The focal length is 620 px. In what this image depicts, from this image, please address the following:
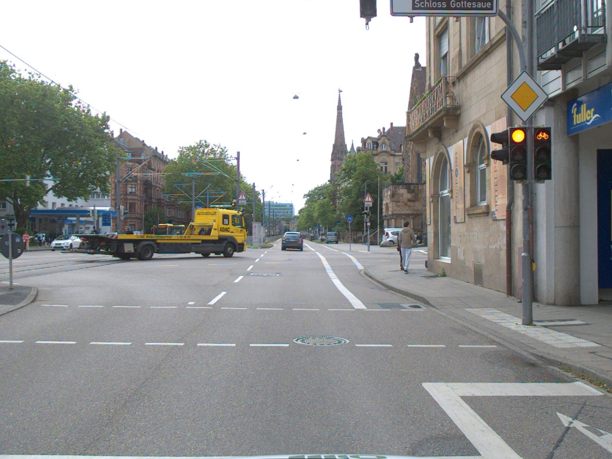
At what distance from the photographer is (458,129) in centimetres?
1791

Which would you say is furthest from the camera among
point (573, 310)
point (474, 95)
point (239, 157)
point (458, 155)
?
point (239, 157)

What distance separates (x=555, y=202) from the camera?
12.3 meters

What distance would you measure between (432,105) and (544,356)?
41.8 feet

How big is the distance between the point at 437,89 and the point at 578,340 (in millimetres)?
11426

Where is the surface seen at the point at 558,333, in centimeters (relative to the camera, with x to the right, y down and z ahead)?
(372, 145, 911)

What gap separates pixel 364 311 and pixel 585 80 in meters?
5.59

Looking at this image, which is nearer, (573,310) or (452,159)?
(573,310)

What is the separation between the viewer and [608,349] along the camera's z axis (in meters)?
7.73

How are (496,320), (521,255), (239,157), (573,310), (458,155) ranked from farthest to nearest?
(239,157)
(458,155)
(521,255)
(573,310)
(496,320)

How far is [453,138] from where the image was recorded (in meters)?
18.4

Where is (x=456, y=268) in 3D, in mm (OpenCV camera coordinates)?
(4441, 1102, 18243)

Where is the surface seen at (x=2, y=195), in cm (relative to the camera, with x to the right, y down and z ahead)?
(-3640, -389, 7387)

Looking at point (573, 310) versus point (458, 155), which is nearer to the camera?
point (573, 310)

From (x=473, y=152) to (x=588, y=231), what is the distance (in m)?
5.00

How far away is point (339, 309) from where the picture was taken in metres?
12.2

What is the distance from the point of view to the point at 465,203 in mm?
17225

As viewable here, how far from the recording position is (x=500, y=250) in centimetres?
1435

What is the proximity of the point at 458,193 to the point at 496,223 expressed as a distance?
3.39m

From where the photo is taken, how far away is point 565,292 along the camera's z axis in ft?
39.9

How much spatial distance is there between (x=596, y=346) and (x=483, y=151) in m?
9.51

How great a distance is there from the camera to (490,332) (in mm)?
9271

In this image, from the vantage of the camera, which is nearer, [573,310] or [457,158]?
[573,310]
